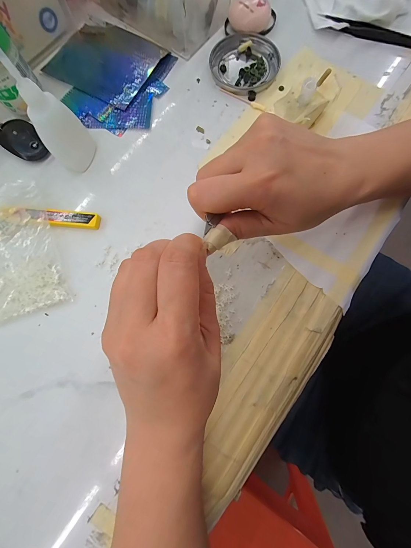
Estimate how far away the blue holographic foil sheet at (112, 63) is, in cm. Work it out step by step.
Edges: (41, 70), (167, 53)
Real size ≈ 15.2 cm
Size in pixels = √((167 − 41)² + (70 − 53)²) = 127 px
Focal length ≈ 240 px
Depth = focal length × real size / size in pixels = 240 × 15.2 / 127 = 28.7 cm
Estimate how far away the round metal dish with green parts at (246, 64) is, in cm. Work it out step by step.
Edges: (209, 64), (281, 64)
Real size ≈ 8.4 cm
Size in pixels = 281 − 209 = 72 px
Depth = focal length × real size / size in pixels = 240 × 8.4 / 72 = 28.0 cm
